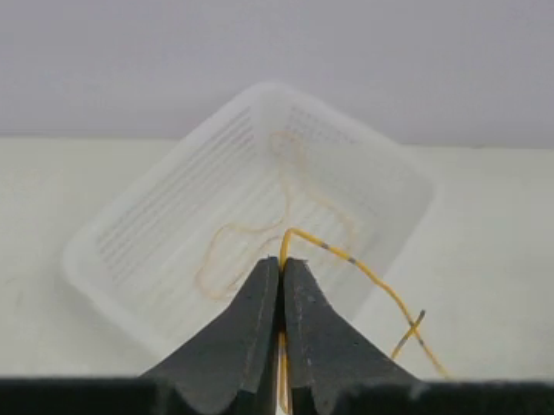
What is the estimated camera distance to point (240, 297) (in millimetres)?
114

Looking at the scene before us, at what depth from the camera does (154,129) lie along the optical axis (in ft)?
2.579

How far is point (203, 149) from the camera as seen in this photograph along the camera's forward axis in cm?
67.6

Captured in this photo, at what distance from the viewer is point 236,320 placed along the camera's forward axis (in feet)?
0.340

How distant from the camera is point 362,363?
0.084 meters

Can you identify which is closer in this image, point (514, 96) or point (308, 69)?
point (308, 69)

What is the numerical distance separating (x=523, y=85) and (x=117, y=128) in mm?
525

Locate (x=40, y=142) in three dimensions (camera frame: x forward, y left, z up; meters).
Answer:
(0.777, 0.309, 0.083)

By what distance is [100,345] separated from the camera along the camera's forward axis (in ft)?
2.036

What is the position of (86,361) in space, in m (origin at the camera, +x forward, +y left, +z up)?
(0.610, 0.195, -0.156)

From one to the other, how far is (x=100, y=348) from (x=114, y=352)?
0.016m

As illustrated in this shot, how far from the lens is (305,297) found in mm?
115

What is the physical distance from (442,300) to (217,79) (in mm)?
370

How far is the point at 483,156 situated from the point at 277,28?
1.189ft

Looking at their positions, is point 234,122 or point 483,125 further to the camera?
point 483,125

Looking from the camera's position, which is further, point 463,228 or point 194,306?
point 463,228

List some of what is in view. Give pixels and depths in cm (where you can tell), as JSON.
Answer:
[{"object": "loose strand", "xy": [288, 195]}, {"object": "tray", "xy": [256, 96], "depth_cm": 71.5}]

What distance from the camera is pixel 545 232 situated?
780mm
